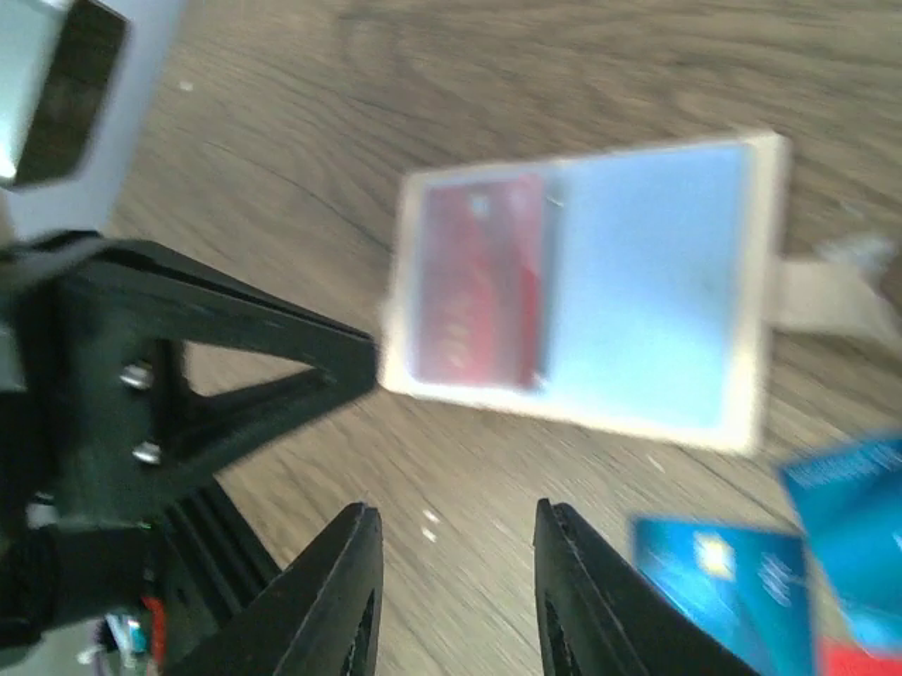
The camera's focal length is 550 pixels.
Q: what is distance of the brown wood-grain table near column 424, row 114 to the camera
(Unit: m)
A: 0.271 m
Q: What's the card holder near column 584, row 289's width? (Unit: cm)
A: 10.4 cm
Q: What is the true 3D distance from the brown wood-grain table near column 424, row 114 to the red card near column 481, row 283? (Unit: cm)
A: 9.7 cm
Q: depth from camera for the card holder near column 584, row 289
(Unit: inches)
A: 8.1 in
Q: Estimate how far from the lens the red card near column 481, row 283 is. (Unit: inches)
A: 9.3 in
